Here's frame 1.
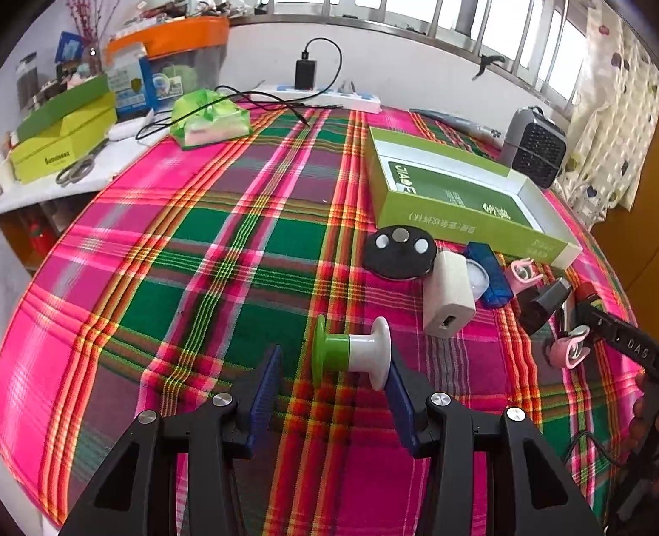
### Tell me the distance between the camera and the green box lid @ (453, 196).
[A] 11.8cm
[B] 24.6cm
[B] 24.6cm

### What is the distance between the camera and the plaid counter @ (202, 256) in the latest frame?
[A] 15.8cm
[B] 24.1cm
[A] 15.8cm

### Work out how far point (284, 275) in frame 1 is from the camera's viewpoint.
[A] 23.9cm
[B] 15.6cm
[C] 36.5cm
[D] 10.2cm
[B] 15.6cm

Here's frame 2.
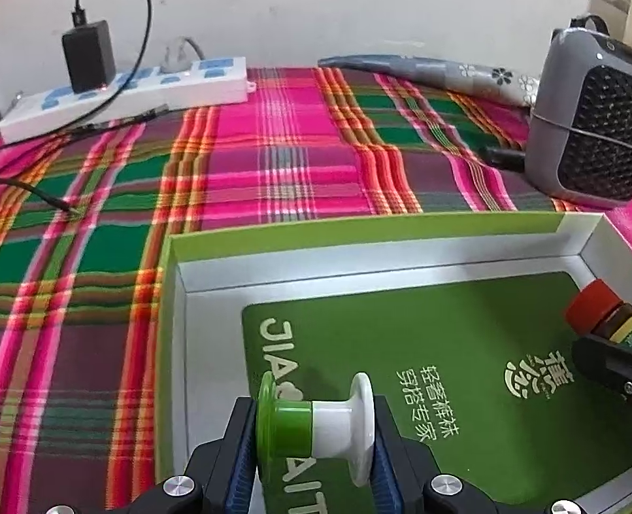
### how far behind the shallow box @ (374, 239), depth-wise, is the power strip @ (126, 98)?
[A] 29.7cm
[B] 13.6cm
[B] 13.6cm

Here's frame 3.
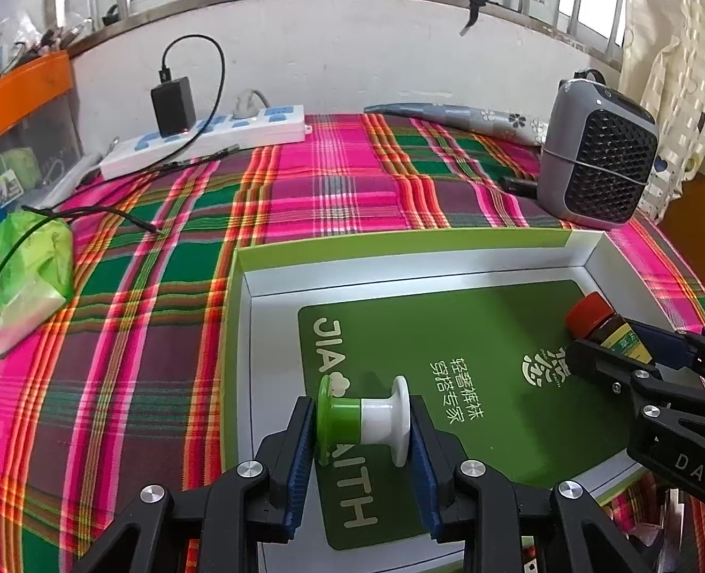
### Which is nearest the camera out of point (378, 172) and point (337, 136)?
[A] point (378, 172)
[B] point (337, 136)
[A] point (378, 172)

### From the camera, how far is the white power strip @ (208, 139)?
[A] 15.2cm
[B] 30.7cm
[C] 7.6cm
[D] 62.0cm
[B] 30.7cm

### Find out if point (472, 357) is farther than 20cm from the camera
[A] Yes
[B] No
[B] No

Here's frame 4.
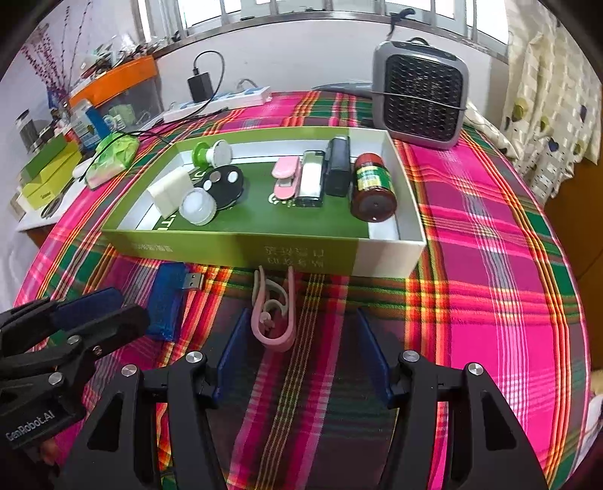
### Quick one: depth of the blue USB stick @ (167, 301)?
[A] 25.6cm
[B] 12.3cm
[B] 12.3cm

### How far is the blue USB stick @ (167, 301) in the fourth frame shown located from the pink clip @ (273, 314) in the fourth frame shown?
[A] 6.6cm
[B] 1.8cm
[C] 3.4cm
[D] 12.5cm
[A] 6.6cm

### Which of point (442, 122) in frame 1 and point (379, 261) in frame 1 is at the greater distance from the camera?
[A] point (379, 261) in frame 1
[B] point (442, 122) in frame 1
[B] point (442, 122) in frame 1

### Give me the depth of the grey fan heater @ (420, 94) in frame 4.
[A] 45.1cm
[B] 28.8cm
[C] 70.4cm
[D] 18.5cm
[D] 18.5cm

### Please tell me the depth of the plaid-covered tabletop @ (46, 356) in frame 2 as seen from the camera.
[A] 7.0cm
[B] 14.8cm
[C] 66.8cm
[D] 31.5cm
[B] 14.8cm

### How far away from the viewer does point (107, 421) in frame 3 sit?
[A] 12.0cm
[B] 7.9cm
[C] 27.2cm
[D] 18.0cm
[A] 12.0cm

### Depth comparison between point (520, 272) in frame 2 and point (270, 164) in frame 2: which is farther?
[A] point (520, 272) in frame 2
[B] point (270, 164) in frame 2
[B] point (270, 164) in frame 2

